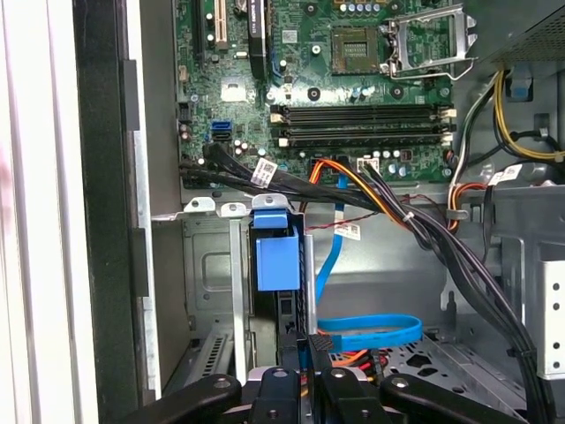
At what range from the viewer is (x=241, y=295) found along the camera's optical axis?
0.578 ft

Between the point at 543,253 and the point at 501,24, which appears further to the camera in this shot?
the point at 501,24

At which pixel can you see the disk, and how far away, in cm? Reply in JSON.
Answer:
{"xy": [275, 260], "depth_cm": 17.3}

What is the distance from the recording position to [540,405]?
196mm

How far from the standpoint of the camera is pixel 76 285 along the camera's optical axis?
328mm

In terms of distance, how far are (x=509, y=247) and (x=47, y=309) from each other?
0.403 m

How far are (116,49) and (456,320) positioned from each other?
13.40 inches

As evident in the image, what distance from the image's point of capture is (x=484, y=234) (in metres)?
0.252

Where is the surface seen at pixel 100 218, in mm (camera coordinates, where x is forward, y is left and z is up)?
(154, 79, -1)

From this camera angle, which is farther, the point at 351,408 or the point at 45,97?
the point at 45,97

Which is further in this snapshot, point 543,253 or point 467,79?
point 467,79

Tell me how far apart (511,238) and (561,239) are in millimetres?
44

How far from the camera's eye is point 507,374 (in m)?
0.256

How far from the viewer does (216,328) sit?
328mm

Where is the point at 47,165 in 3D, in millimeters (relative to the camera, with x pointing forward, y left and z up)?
(324, 218, 47)

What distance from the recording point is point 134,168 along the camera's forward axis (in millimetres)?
159

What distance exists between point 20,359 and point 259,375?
0.328 metres

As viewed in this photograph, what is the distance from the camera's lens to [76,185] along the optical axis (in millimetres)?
325

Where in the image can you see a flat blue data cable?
(376, 340)
